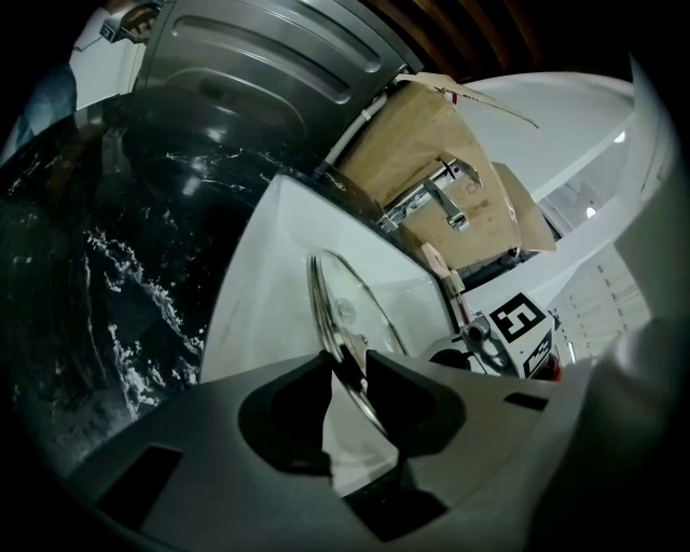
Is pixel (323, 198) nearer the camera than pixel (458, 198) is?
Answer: yes
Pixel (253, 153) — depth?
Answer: roughly 5.6 inches
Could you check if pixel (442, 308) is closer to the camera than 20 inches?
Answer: yes
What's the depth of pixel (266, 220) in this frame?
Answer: roughly 7.6 inches
